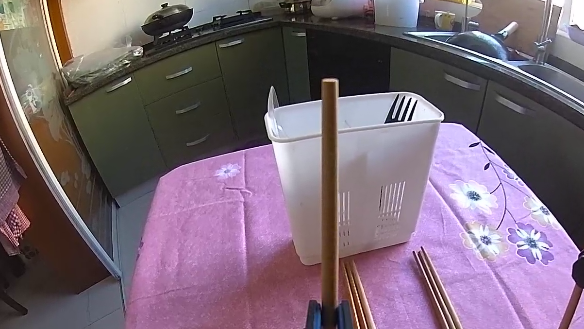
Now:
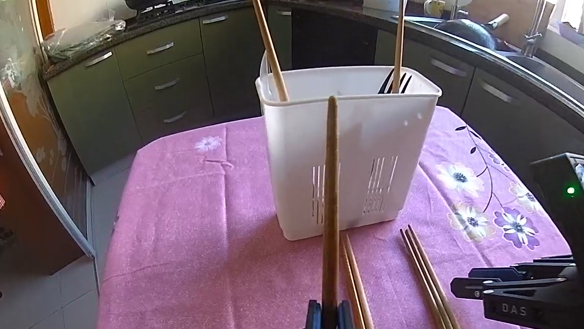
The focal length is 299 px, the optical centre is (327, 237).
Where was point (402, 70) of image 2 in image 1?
[407, 95]
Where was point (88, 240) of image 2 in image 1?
[114, 261]
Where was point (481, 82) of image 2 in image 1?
[494, 95]
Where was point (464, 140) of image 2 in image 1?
[477, 157]
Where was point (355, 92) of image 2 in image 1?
[361, 122]
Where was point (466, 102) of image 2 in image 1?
[481, 117]
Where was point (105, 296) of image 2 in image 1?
[130, 317]
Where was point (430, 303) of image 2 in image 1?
[441, 323]
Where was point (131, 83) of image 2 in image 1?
[152, 107]
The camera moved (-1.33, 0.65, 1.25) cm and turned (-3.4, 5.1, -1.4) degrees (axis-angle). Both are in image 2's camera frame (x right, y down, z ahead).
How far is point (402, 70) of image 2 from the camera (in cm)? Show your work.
In image 1: (407, 95)
Lens distortion: too large to triangulate
Depth ≈ 24.3 cm
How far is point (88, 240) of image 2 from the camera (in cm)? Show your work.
In image 1: (114, 261)
Lens distortion: too large to triangulate
Depth ≈ 109.2 cm
